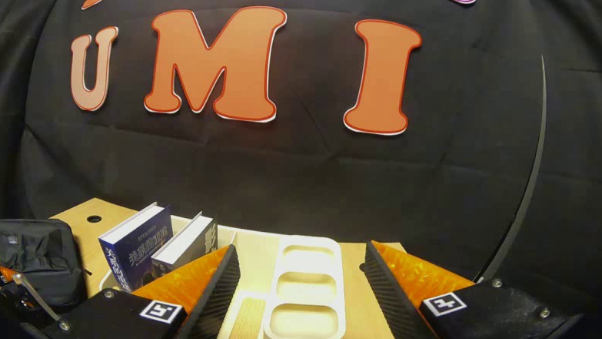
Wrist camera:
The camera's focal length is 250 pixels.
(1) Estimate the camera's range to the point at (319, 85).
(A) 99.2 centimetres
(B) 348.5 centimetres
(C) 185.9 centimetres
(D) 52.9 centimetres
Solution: D
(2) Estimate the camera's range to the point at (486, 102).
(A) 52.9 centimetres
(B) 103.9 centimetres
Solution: A
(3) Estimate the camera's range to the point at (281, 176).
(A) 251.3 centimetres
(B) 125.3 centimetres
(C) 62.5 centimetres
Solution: C
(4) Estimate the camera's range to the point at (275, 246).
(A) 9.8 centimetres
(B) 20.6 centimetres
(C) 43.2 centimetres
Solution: C
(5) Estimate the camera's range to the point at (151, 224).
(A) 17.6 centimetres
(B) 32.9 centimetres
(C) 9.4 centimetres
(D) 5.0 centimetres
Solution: B
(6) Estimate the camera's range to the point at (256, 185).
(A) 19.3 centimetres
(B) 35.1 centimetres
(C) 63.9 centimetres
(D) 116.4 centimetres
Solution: C
